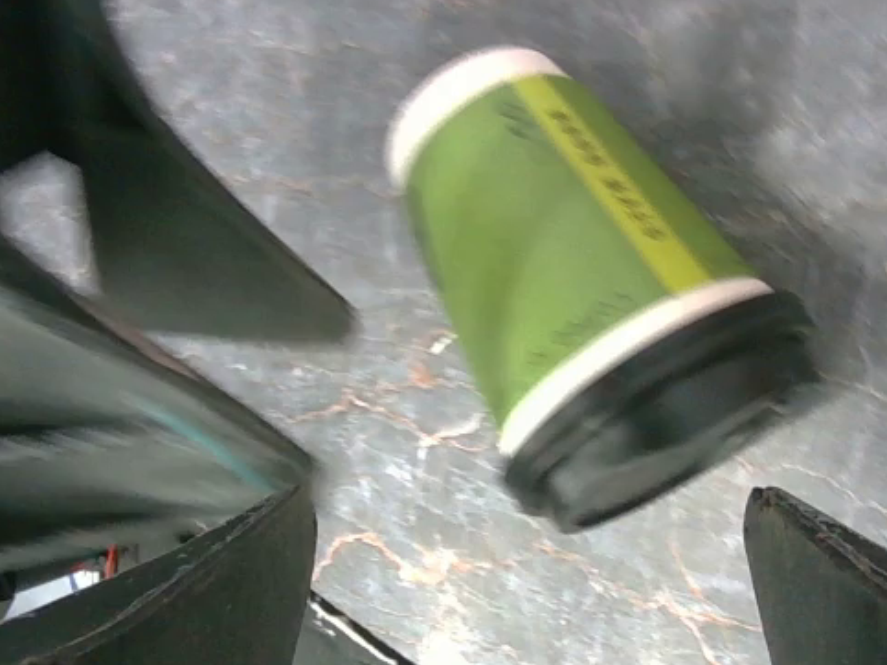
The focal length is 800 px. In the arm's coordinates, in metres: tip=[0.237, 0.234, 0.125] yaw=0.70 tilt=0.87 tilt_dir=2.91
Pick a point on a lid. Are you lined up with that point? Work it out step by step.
Lid: pixel (687, 401)
Going straight down, the gripper lands at: (608, 466)
Offset right in the image: about 0.014 m
Offset up in the image: about 0.015 m
Image right, in the arm's axes = (cos(yaw), sin(yaw)) = (cos(0.70), sin(0.70)) = (0.765, 0.644)
Image up, in the arm's axes = (-sin(yaw), cos(yaw)) = (-0.644, 0.765)
Move = offset right * image right + offset up * image up = 0.014 * (0.765, 0.644) + 0.015 * (-0.644, 0.765) = (0.001, 0.020) m
Target = tip + move = (0.237, 0.234) + (0.001, 0.020) = (0.238, 0.254) m
Distance to move = sqrt(0.001^2 + 0.020^2) = 0.02002 m
Lined up (within 0.02 m)? 0.02002 >= 0.02, so no
